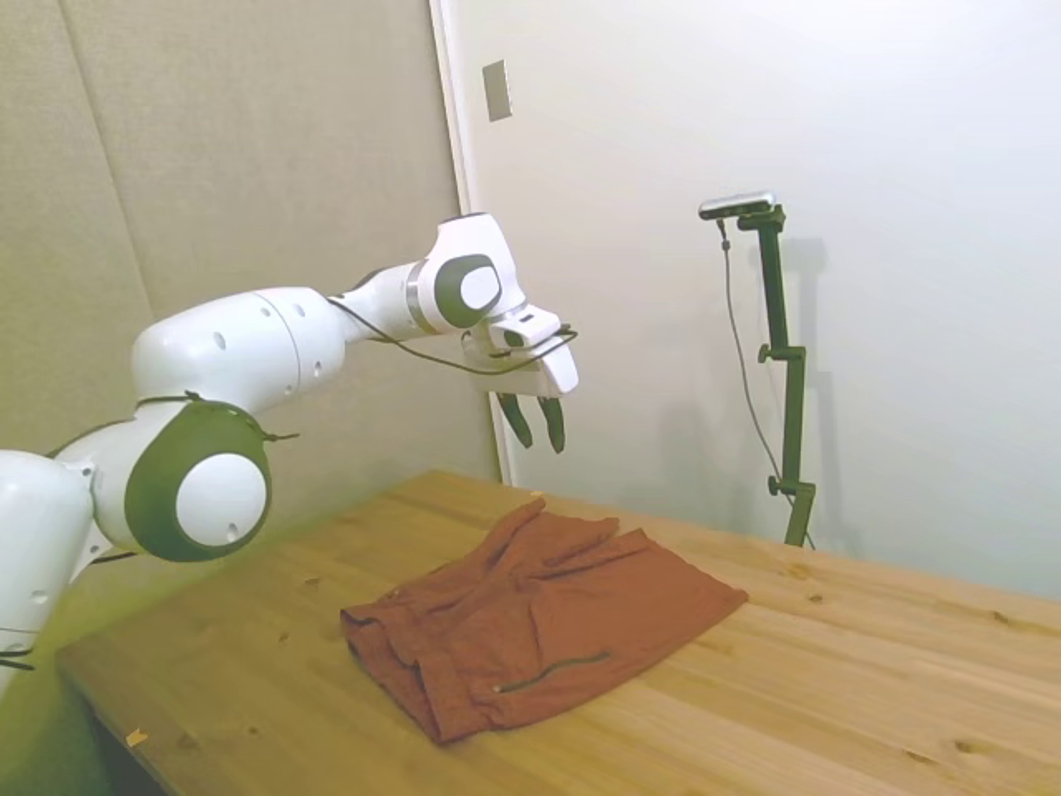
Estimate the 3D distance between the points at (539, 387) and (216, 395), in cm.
44.3
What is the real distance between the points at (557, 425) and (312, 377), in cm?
40.5
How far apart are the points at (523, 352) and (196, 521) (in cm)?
47.8
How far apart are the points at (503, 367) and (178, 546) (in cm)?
52.9
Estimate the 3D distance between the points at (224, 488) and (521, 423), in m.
0.543
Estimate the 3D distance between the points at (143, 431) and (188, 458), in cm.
6.4
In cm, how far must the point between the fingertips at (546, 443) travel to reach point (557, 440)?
3.8
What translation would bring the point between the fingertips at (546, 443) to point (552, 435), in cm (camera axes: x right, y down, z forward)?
0.8, -1.5, -4.2
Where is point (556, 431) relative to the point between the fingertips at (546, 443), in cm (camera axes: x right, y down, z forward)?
1.3, -1.9, -4.1
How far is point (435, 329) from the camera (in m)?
0.803
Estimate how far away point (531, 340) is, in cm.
83.0
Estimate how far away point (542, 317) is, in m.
0.855
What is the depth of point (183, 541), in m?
0.464
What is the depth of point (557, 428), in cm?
93.4
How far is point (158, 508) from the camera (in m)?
0.454
